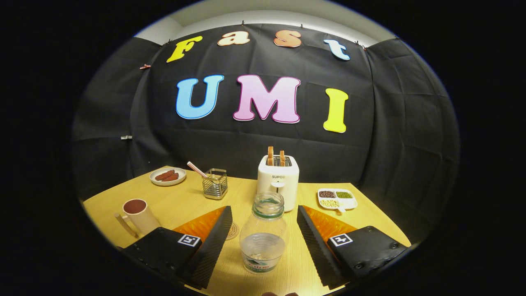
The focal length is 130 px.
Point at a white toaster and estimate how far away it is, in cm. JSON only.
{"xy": [278, 178], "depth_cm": 36.2}
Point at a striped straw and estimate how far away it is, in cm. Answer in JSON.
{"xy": [190, 165], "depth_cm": 40.7}
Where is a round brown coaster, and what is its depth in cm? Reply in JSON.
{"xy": [234, 228], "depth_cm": 29.2}
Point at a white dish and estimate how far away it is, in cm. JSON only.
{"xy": [347, 204], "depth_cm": 39.0}
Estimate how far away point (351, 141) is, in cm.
68.5
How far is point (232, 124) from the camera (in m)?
0.670
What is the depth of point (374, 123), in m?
0.652
